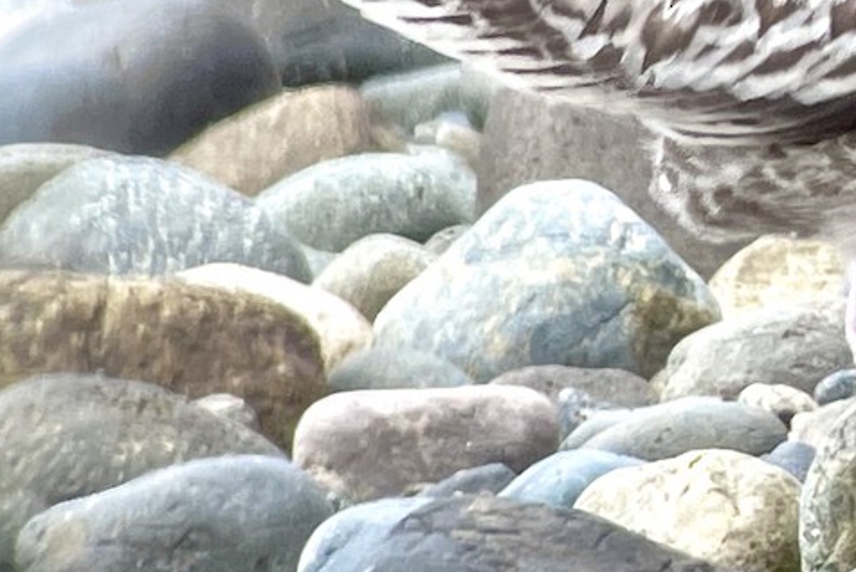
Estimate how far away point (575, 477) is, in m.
5.484
